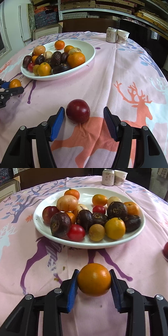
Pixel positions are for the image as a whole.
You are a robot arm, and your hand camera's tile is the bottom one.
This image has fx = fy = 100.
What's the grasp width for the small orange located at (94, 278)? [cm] 3.5cm
